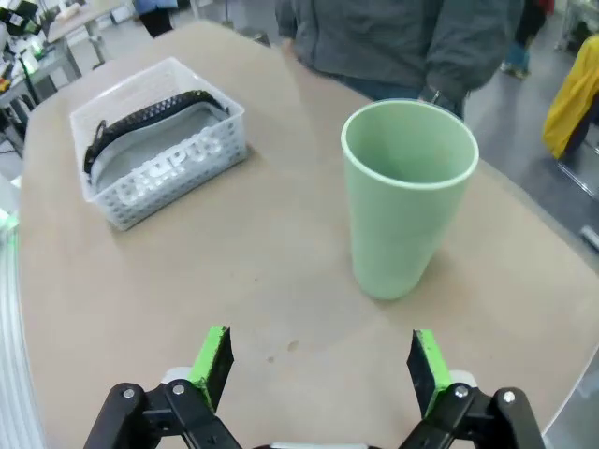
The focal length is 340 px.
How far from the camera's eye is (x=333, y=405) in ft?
0.804

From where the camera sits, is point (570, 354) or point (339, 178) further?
point (339, 178)

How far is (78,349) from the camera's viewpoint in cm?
33.6

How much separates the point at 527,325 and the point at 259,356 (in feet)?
0.769

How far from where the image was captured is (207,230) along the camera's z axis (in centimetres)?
38.9

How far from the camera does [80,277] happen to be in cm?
40.7

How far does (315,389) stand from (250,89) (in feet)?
1.644

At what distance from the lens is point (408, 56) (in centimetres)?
44.9

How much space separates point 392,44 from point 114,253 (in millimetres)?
496

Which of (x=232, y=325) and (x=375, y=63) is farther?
(x=375, y=63)

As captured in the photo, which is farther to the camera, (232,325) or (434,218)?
(232,325)

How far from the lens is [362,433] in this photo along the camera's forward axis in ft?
0.743

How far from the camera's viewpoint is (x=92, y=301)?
375mm

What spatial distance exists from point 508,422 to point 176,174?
1.342ft

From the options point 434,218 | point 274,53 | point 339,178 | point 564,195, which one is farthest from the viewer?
point 564,195

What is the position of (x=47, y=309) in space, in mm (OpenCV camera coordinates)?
(-350, 105, 390)

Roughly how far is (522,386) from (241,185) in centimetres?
37.0

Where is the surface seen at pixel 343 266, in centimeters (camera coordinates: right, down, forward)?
(4.7, 2.9, 31.6)

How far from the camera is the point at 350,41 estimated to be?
47.7cm

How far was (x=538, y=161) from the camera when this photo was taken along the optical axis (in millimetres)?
1316

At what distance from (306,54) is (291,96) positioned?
11.2 cm

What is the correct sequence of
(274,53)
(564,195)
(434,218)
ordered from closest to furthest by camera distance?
(434,218) → (274,53) → (564,195)

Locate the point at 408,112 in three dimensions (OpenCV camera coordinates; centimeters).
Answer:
(8.0, -8.6, 21.9)
